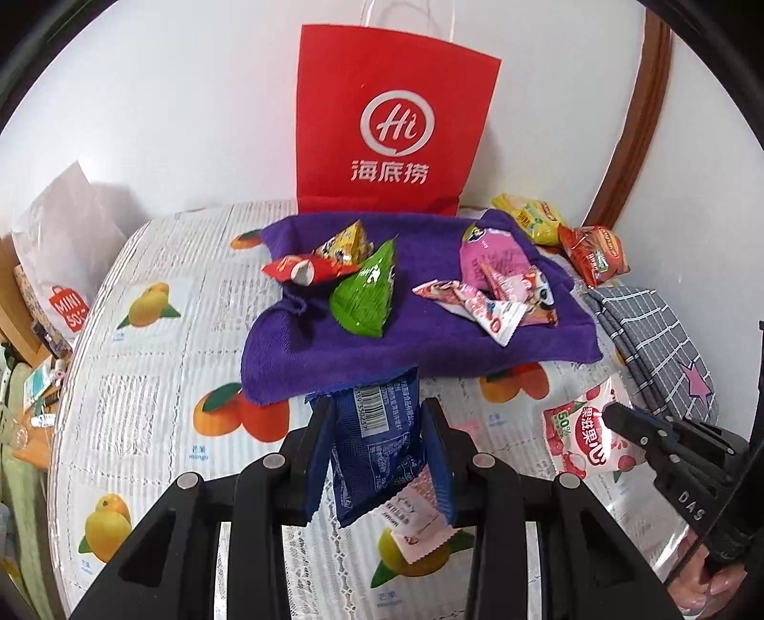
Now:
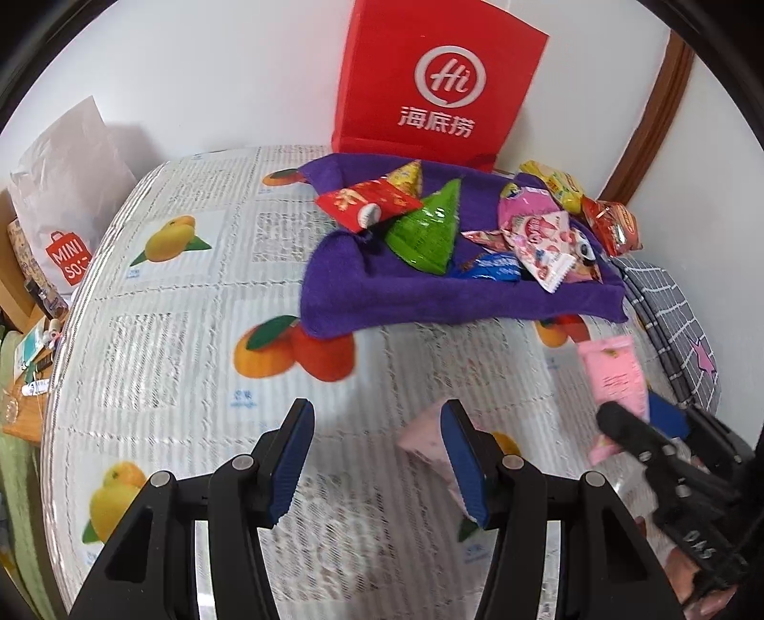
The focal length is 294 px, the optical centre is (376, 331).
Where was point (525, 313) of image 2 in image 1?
[467, 370]
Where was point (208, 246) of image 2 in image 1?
[178, 314]
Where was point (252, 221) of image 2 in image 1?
[216, 289]
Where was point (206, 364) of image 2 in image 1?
[172, 422]
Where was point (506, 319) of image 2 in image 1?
[445, 379]
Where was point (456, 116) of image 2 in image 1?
[408, 163]
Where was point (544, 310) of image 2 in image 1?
[491, 365]
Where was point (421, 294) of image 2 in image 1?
[345, 365]
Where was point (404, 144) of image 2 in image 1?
[359, 198]
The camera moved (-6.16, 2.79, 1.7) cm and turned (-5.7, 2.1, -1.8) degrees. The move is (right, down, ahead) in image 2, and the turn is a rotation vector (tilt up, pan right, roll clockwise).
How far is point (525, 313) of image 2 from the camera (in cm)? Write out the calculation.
In image 1: (467, 370)
Lens distortion: too large to triangulate
Depth by eye ≈ 23.1 cm
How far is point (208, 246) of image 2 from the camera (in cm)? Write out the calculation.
In image 1: (178, 314)
Lens distortion: too large to triangulate
Depth by eye ≈ 22.6 cm
